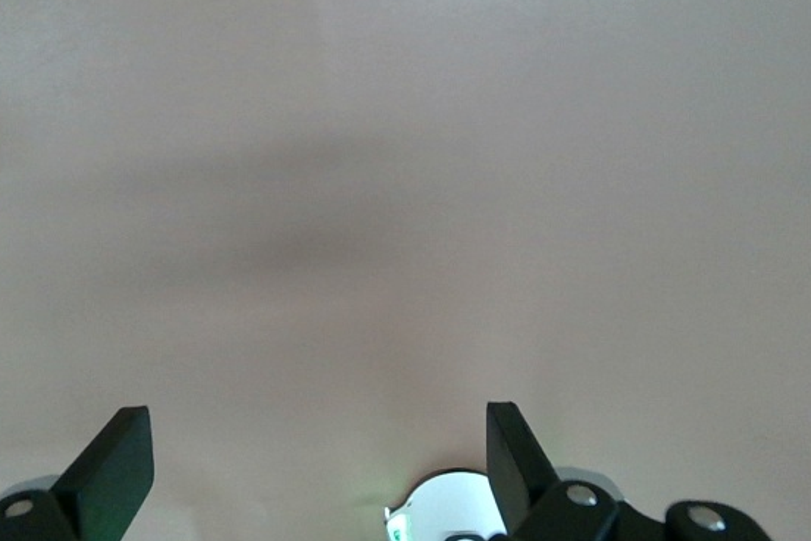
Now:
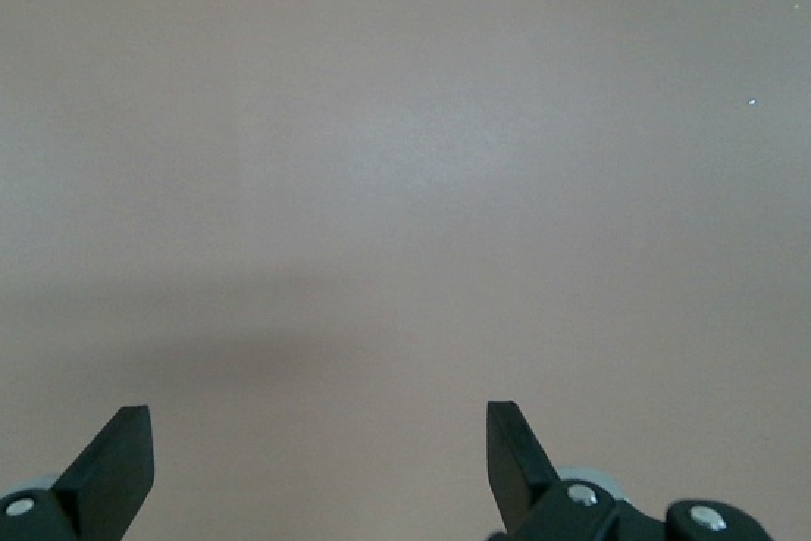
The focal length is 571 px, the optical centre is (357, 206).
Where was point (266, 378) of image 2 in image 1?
[361, 182]
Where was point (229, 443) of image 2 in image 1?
[330, 248]
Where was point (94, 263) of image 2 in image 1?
[170, 76]
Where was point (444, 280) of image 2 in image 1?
[550, 62]
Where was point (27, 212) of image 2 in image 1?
[92, 27]
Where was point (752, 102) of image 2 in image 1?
out of view
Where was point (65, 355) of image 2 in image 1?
[157, 173]
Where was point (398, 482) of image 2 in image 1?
[503, 277]
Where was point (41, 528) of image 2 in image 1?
on the gripper
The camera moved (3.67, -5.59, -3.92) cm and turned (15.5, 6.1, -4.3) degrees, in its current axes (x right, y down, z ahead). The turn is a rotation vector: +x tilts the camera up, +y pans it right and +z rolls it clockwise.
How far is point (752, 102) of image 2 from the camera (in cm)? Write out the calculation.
In image 1: out of view, so can't triangulate
Estimated depth ≈ 64.4 cm
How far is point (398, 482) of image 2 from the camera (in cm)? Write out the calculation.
In image 1: (503, 277)
Lens distortion: small
Without the rotation = (503, 277) rotated by (-15.5, -6.1, 4.3) degrees = (436, 449)
Parallax in x = 436 − 398 = 38 px
Pixels from centre = 436 − 357 = 79 px
Depth = (focal length × move right − pixels from centre × move ahead) / parallax = (571 × 3.67 − 79 × (-3.92)) / 38 = (2095.57 − (-309.68)) / 38 = 2405.25 / 38 = 63.3 cm
